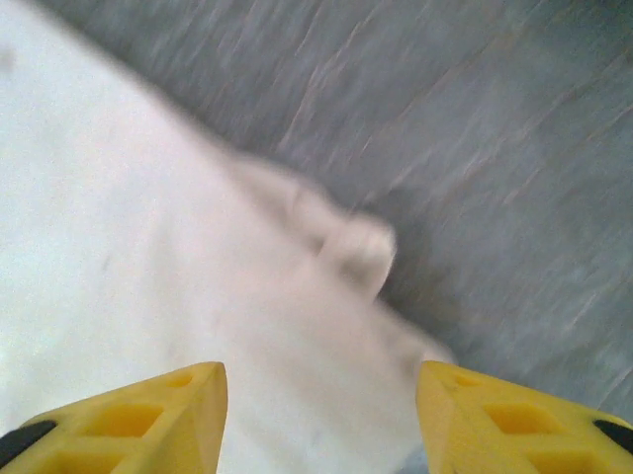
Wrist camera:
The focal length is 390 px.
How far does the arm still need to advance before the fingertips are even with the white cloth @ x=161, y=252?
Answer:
7.4 centimetres
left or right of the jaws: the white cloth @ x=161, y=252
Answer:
Left
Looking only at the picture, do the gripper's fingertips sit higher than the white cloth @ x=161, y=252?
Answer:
No
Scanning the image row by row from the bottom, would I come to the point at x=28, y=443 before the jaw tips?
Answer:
Yes
